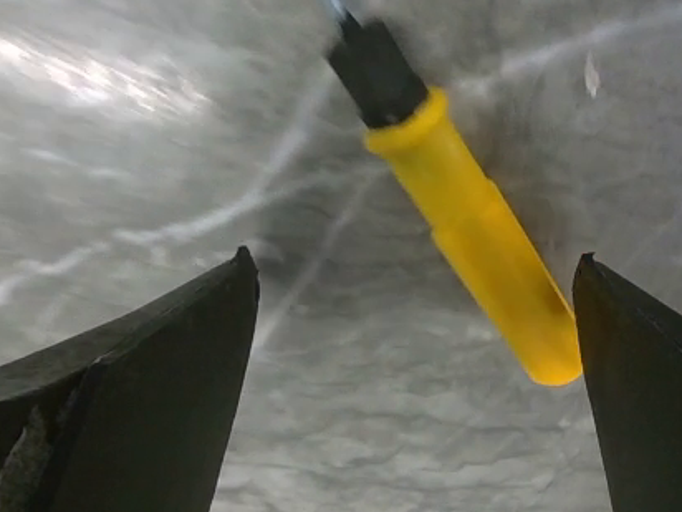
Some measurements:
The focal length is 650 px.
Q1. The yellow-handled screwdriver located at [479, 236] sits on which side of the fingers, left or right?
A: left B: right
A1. B

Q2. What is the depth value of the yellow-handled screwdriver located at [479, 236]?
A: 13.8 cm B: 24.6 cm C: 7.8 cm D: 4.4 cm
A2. A

